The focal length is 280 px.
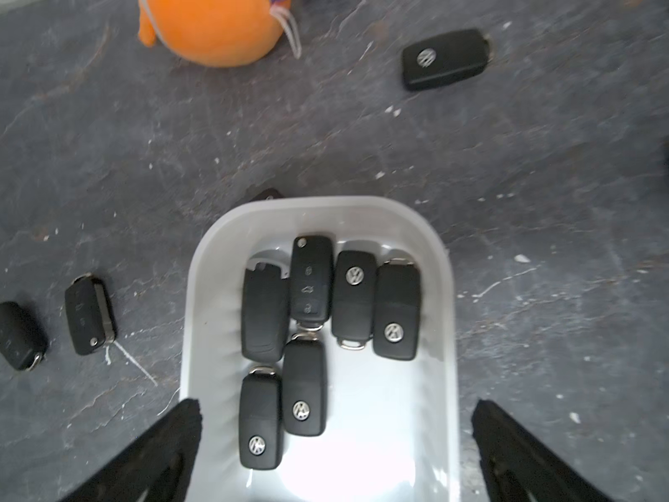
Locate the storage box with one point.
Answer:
(321,203)

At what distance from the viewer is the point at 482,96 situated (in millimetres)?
224

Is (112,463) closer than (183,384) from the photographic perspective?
Yes

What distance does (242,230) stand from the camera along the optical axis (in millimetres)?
197

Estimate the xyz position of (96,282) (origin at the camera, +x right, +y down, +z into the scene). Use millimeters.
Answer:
(-225, 27, 271)

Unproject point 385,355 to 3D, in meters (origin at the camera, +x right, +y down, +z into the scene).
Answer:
(0.037, 0.070, 0.202)

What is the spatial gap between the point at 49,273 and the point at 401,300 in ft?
1.147

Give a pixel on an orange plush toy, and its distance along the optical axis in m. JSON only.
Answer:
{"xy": [214, 30], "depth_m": 0.202}

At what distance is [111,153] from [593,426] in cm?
46.5

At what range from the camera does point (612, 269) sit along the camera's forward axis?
7.64 inches

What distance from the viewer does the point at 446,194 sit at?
0.222 meters

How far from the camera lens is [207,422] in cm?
19.5

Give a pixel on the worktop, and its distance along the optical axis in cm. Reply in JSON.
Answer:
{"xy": [85, 130], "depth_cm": 30.3}

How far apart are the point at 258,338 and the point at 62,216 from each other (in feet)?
0.835

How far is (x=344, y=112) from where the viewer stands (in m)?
0.246

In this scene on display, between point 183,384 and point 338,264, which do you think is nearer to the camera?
point 183,384

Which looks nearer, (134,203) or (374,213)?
(374,213)

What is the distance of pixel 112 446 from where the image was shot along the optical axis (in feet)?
0.847

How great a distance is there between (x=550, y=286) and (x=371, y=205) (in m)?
0.148

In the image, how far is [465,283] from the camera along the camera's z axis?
8.38 inches
